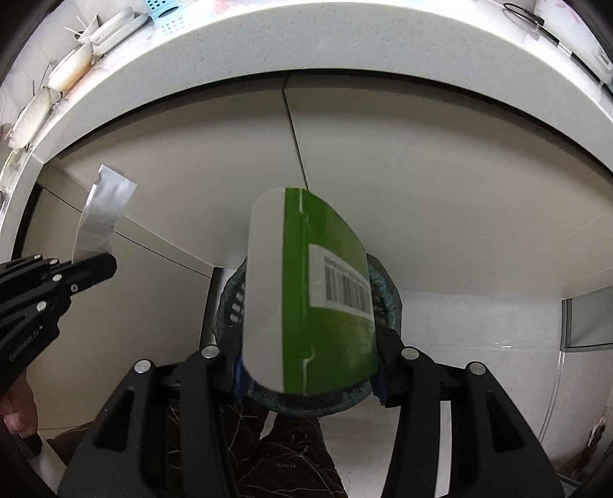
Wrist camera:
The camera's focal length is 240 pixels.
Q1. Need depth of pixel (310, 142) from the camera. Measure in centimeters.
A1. 17.3 centimeters

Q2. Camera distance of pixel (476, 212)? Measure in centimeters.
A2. 21.0 centimeters

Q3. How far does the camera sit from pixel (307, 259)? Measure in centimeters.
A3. 6.6 centimeters

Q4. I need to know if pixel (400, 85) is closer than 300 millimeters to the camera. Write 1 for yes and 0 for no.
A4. 1

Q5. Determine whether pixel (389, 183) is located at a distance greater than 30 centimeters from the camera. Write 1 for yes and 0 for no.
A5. 0

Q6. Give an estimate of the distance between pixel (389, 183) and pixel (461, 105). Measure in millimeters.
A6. 107 millimeters

